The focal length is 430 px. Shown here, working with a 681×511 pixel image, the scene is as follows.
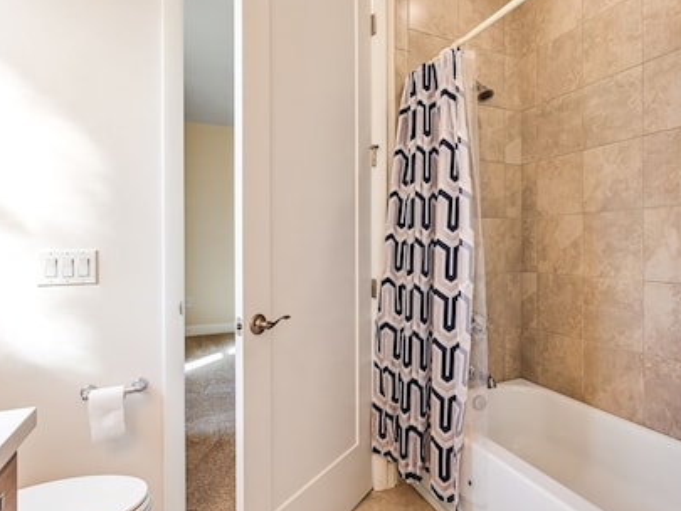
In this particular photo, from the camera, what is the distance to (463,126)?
1.46 m

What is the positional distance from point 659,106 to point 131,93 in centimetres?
193

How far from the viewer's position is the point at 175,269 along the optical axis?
1683 millimetres

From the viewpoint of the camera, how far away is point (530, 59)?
6.73 ft

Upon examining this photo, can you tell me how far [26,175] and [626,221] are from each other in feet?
7.12

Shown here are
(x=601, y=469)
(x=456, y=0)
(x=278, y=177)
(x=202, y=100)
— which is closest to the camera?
(x=278, y=177)

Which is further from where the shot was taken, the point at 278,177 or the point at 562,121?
the point at 562,121

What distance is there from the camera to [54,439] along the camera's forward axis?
5.29 feet

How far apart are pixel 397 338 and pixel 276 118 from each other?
98cm

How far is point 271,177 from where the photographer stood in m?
1.38

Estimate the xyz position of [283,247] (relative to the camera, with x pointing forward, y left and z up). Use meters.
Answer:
(1.43, 0.17, 0.03)

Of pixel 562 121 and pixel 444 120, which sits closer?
pixel 444 120

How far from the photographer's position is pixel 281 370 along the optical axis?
1438mm

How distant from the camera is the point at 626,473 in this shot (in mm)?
1573

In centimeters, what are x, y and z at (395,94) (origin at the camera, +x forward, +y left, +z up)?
(188, -26, 72)

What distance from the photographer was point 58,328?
5.26 ft

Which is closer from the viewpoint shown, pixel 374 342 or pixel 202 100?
pixel 374 342

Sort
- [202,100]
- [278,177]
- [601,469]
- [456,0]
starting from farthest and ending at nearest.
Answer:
[202,100] → [456,0] → [601,469] → [278,177]

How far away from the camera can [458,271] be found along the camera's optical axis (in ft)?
4.83

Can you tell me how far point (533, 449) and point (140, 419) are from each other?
1667mm

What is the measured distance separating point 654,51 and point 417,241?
1.15 metres

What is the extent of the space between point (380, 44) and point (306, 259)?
104 cm

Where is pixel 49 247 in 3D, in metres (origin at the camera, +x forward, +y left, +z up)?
(1.58, 0.95, 0.03)
